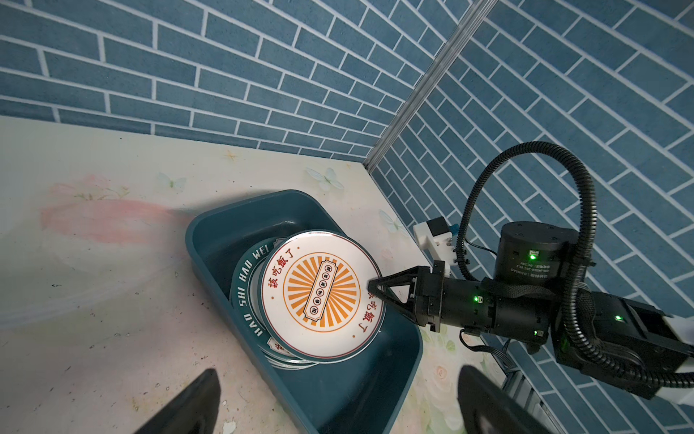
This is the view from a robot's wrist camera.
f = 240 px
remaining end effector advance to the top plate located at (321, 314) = 18.9 cm
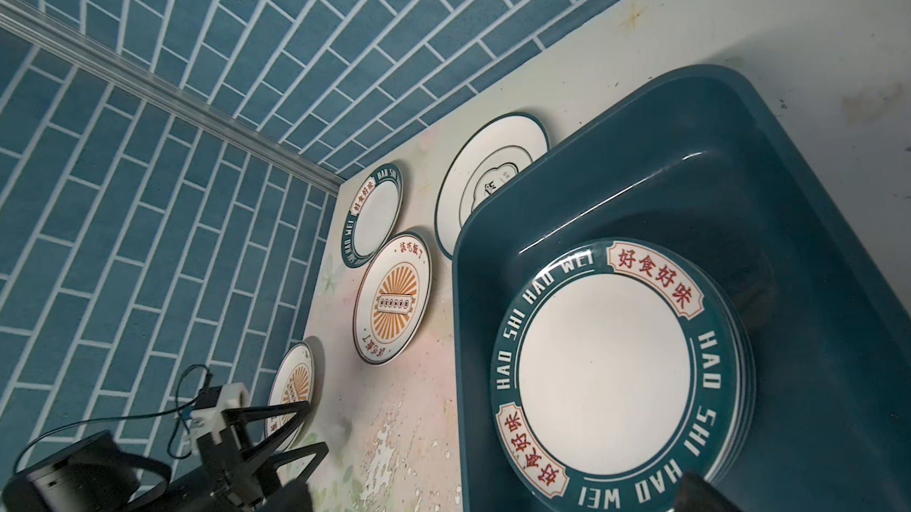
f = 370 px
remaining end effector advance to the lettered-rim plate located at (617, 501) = 7.7 cm
